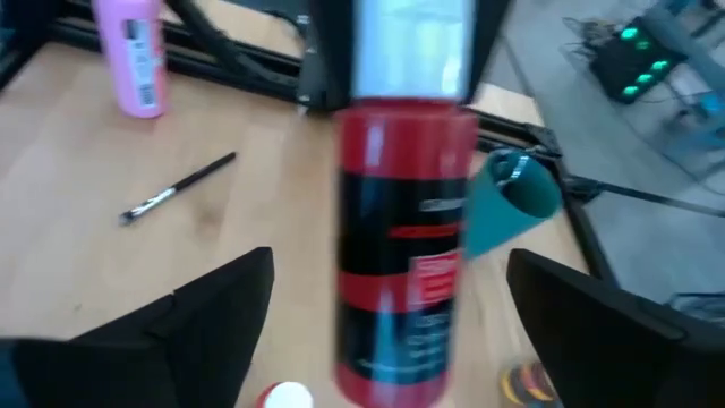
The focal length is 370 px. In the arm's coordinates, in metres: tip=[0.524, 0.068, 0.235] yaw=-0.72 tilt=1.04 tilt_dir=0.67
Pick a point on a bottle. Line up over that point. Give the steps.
Bottle: at (403, 261)
Where the gripper would land: (396, 263)
Gap right in the image ~ -0.009 m
Gap up in the image ~ -0.013 m
Image right, in the arm's axes = (cos(yaw), sin(yaw)) = (cos(-0.72), sin(-0.72)) = (0.752, -0.659)
Image up, in the arm's axes = (-sin(yaw), cos(yaw)) = (0.659, 0.752)
Move = gap right * image right + gap up * image up = -0.009 * (0.752, -0.659) + (-0.013) * (0.659, 0.752) = (-0.015, -0.004) m
Goal = tip + move = (0.524, 0.068) + (-0.015, -0.004) = (0.509, 0.064) m
Distance to move = sqrt((-0.015)**2 + (-0.004)**2) = 0.016 m
Already lined up (within 0.02 m)? 0.016 < 0.02, so yes
